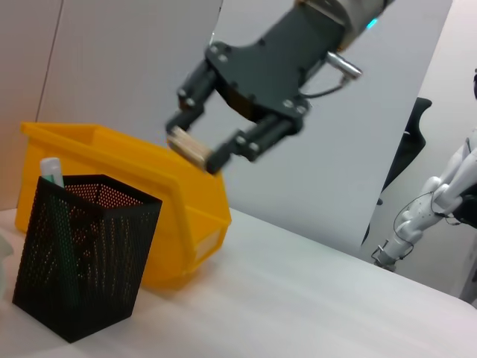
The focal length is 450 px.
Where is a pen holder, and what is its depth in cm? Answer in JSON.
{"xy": [92, 227], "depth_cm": 33.5}
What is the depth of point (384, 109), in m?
0.830
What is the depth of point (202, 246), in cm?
48.9
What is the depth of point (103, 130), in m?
0.602
